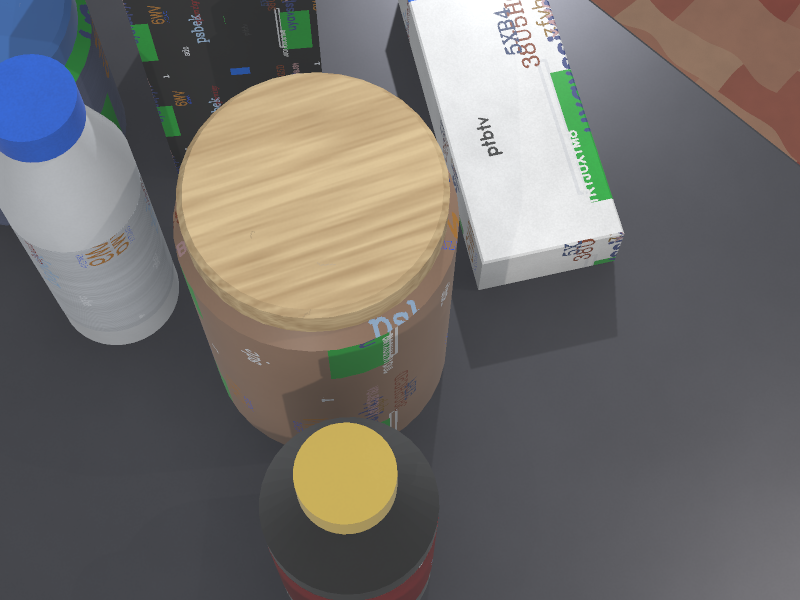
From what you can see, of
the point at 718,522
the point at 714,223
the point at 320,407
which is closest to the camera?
the point at 320,407

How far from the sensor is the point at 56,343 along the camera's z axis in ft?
1.752

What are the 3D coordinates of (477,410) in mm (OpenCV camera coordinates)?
(30, 43, 524)

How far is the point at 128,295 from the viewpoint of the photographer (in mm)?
495

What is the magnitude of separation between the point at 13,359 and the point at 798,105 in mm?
946

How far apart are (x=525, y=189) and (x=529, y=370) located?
7.1cm

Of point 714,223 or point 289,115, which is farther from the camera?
point 714,223

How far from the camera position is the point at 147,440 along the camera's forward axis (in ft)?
1.703

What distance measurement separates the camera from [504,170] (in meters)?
0.533

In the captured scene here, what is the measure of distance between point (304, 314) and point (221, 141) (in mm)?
62

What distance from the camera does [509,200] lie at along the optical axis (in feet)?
1.732

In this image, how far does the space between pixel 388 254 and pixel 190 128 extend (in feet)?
0.515

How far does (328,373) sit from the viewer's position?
16.77 inches

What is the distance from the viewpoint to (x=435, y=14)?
1.836 ft

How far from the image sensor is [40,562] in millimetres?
502

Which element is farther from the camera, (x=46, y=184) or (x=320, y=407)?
(x=320, y=407)

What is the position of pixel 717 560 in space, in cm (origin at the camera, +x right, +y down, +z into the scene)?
(11.8, 9.7, 50.3)
